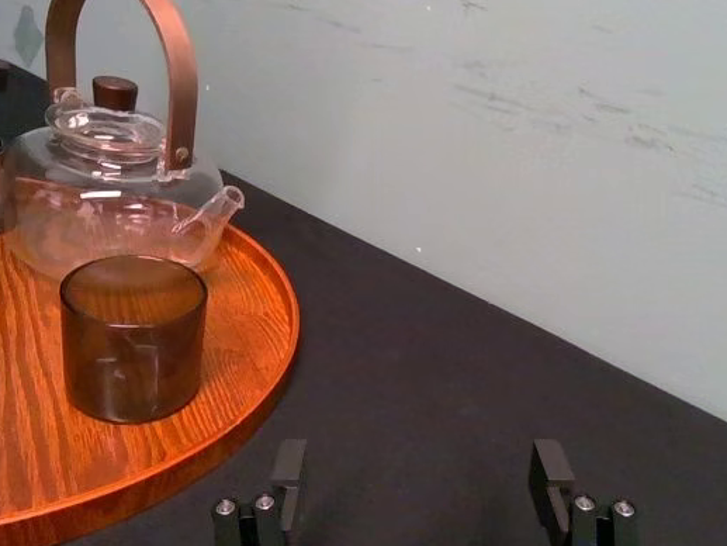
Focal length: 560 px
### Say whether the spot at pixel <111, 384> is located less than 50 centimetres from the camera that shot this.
yes

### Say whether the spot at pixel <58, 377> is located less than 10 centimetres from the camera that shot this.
no

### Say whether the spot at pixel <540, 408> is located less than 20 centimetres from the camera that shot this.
no

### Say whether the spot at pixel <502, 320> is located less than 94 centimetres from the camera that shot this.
yes

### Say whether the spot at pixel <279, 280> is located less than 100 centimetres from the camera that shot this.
yes

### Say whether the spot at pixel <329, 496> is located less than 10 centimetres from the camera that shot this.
no

